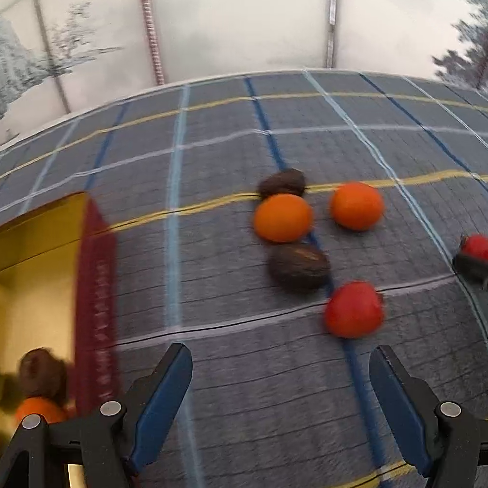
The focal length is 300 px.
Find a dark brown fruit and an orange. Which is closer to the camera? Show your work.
Dark brown fruit: at (300, 267), depth ≈ 17.2 cm
Orange: at (282, 218), depth ≈ 19.6 cm
Depths: 17.2 < 19.6
Closer to the camera: dark brown fruit
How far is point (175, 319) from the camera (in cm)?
17.9
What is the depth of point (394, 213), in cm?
23.3
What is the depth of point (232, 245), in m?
0.21
